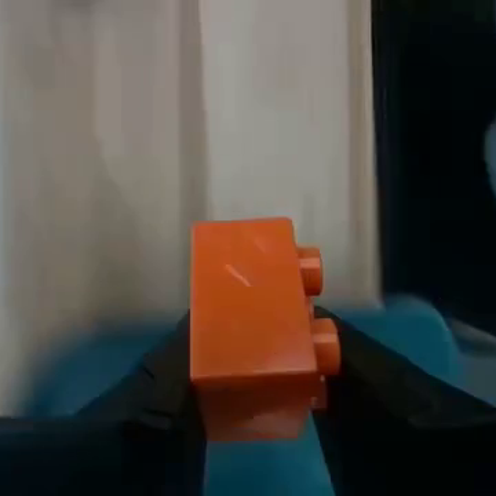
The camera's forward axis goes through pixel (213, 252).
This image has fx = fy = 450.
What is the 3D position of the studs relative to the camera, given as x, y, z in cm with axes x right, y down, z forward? (1.9, 0.3, 8.7)
